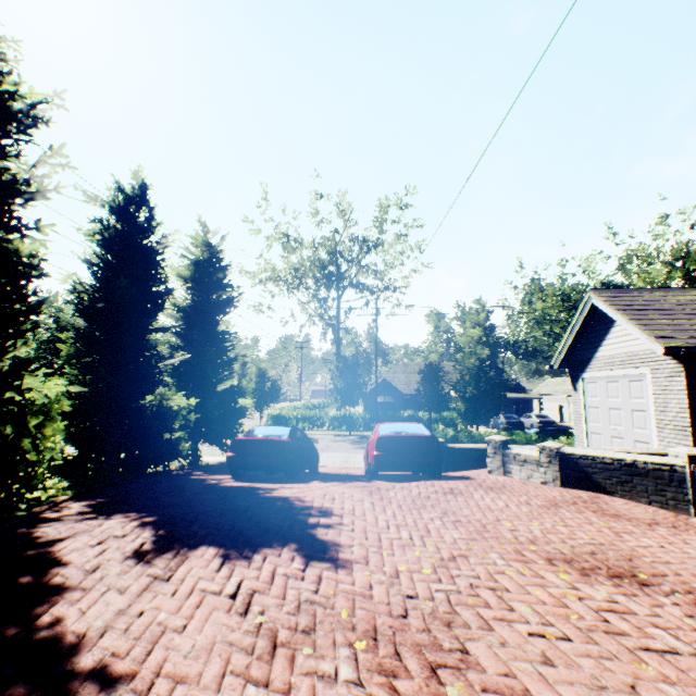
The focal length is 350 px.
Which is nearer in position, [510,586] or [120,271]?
[510,586]

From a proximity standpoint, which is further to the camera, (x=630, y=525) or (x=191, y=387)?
(x=191, y=387)

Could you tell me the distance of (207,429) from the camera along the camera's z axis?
51.4 feet

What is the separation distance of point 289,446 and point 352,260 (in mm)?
26773

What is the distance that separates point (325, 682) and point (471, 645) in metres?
1.24

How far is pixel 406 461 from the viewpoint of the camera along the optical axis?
8758 millimetres

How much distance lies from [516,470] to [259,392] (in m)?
25.9

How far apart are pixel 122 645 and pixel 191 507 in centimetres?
369

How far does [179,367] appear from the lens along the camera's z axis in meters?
15.8

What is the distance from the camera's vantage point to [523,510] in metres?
6.08

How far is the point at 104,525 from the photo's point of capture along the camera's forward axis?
541 cm

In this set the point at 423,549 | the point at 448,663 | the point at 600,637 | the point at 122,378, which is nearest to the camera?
the point at 448,663

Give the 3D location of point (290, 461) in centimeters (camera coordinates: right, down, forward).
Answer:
(-162, 323, 989)

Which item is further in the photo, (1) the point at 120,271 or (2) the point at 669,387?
(1) the point at 120,271

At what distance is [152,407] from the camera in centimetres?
1238

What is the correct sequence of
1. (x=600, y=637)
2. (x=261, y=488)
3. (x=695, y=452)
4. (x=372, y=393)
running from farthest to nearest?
(x=372, y=393) > (x=261, y=488) > (x=695, y=452) > (x=600, y=637)

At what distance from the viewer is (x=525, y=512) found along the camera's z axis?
5969 mm

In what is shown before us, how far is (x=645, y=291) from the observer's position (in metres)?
11.6

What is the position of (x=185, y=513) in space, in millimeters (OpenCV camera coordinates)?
(-2778, 2833, 5945)

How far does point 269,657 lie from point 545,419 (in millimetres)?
36330

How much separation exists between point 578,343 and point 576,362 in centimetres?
78

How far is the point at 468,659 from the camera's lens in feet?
8.95

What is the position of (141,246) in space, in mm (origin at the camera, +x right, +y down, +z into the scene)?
(-7055, -3481, 11914)
